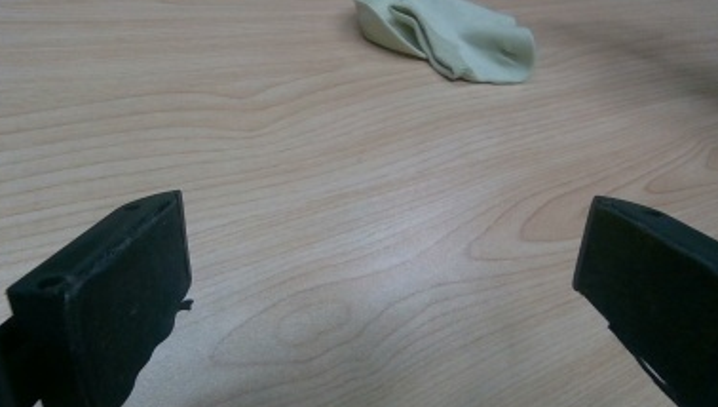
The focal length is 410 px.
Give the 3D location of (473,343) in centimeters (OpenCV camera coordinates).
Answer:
(3.7, 4.6, 13.6)

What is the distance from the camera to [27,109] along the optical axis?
0.17 meters

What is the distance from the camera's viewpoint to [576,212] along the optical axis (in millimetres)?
190

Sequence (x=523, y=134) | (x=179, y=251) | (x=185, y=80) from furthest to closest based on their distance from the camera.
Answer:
1. (x=523, y=134)
2. (x=185, y=80)
3. (x=179, y=251)

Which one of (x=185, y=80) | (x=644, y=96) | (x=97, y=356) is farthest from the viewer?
(x=644, y=96)

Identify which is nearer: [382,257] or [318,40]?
[382,257]

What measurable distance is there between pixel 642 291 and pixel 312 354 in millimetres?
86

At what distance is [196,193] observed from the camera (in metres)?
0.15

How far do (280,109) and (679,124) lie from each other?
0.25 m

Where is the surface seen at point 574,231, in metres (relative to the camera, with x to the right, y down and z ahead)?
(0.093, 0.012, 0.182)

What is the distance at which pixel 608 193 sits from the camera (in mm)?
204

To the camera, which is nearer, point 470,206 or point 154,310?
point 154,310

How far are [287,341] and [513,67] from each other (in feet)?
0.74

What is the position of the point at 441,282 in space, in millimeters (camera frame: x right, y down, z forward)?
(30, 28, 150)

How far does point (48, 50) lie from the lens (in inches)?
7.70

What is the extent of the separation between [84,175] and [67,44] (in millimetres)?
99

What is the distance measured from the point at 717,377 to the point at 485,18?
0.26m

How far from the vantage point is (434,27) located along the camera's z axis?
0.912 ft

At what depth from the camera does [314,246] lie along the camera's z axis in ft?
0.49

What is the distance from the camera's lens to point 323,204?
16.3 centimetres

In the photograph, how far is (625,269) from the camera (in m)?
0.08

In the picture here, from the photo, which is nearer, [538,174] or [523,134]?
[538,174]

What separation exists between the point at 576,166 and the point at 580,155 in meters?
0.01
